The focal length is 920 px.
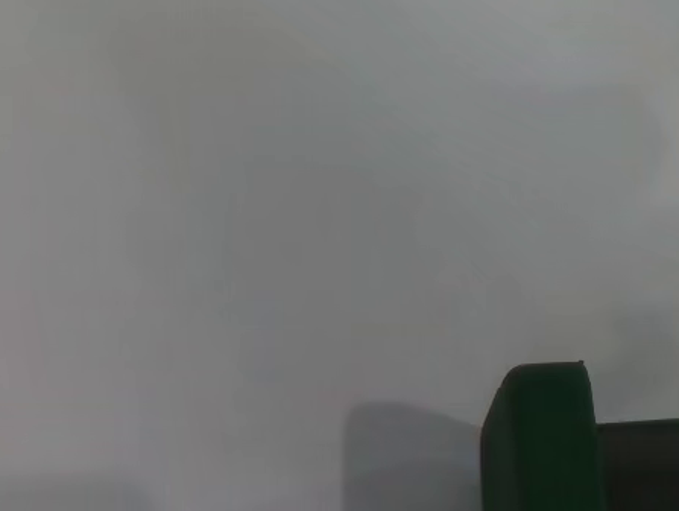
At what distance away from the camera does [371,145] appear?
32.2 centimetres

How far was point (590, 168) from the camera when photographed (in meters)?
0.326

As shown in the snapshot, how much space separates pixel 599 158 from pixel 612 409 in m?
0.091

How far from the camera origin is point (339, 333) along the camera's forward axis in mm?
292

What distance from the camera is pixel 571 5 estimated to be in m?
0.355

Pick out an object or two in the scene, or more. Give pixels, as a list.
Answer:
- case [540,510]

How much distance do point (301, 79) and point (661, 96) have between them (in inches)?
5.18

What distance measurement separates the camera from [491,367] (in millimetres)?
292

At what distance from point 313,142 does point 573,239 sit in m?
0.094

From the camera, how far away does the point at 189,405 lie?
0.913 ft

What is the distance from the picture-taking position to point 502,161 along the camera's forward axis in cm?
32.3

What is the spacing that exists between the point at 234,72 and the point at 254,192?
1.90 inches

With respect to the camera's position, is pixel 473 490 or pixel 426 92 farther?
pixel 426 92

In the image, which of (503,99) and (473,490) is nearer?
(473,490)

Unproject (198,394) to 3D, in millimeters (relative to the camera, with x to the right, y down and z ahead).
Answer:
(-43, 42, 280)

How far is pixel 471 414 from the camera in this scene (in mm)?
285

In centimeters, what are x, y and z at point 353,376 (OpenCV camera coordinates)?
(0.4, 3.8, 28.6)
